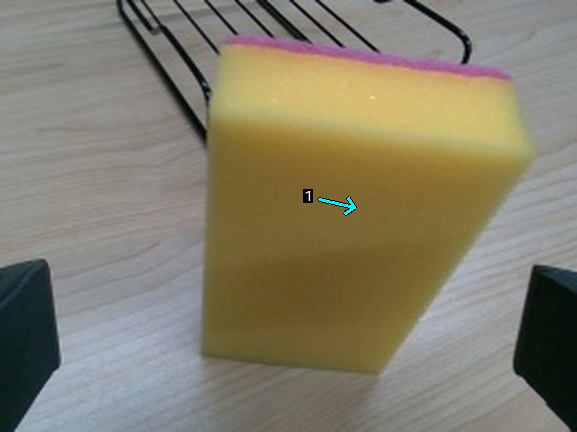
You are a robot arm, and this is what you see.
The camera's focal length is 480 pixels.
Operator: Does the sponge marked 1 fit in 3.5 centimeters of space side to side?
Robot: no
